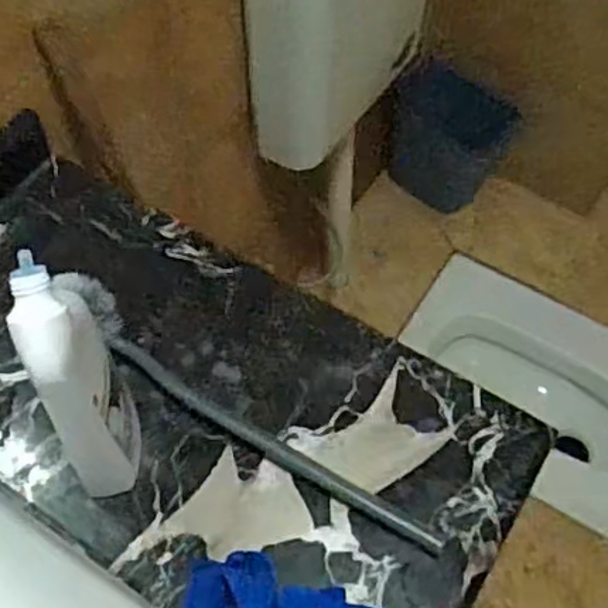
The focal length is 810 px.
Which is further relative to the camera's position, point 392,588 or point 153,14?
point 153,14

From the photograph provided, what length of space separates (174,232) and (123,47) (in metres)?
0.220

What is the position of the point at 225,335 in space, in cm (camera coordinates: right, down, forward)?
(-6.5, 2.6, 67.3)

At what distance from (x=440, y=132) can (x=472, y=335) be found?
42.1 cm

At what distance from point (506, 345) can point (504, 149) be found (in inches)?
15.96

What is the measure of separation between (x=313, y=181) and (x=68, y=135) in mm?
610

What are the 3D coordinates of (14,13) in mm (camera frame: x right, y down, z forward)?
(-247, -248, 671)

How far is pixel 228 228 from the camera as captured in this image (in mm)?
1137

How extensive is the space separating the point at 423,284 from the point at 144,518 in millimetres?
1147

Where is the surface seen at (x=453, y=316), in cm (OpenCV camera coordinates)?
(29.5, 2.2, 161.8)

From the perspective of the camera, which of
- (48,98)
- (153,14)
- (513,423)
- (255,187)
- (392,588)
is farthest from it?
(255,187)

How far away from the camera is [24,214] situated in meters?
0.742

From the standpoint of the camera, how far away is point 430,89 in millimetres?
1628

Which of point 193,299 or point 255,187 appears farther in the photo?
point 255,187

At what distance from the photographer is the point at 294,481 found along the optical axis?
613 mm

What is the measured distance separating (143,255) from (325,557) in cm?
30.4

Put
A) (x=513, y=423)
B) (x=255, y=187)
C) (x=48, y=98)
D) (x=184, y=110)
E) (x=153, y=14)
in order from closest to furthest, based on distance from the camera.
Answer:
1. (x=513, y=423)
2. (x=48, y=98)
3. (x=153, y=14)
4. (x=184, y=110)
5. (x=255, y=187)

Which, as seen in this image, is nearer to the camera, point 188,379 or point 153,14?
point 188,379

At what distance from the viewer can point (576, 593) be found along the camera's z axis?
4.298ft

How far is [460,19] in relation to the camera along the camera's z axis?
1.577m

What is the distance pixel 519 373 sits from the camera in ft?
5.238

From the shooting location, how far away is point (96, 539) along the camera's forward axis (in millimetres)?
593

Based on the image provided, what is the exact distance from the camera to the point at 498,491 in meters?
0.609
